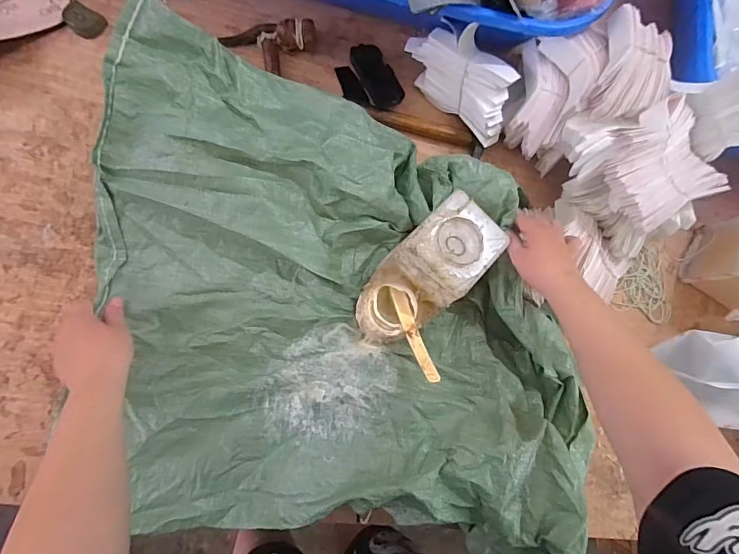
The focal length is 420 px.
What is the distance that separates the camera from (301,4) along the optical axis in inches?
27.06

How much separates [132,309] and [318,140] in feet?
1.05

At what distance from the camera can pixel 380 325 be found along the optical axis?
566mm

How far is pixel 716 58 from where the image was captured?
591 mm

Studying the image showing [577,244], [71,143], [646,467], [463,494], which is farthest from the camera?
[71,143]

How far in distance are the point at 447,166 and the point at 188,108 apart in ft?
1.09

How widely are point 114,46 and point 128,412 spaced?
16.88 inches

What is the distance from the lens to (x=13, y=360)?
0.56 meters

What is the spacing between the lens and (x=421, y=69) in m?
0.68

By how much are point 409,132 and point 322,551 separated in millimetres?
1153

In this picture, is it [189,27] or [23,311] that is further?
[23,311]

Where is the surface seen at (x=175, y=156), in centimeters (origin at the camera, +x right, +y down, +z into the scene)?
(-22.8, -14.3, 52.6)

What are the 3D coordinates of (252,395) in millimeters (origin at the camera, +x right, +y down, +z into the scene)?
(-149, 154, 567)

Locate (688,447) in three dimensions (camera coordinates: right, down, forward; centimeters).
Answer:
(25.8, 13.8, 32.1)

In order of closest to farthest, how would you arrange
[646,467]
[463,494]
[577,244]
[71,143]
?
[646,467] < [463,494] < [577,244] < [71,143]

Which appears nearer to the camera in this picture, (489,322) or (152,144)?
(152,144)

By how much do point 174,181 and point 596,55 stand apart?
0.58m

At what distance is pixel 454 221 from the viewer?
538 mm

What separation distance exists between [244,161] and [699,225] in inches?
29.39

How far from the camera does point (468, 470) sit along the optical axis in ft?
1.55

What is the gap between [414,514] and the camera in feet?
1.64

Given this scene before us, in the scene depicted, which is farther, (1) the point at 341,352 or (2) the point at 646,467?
(1) the point at 341,352

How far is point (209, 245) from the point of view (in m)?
0.58
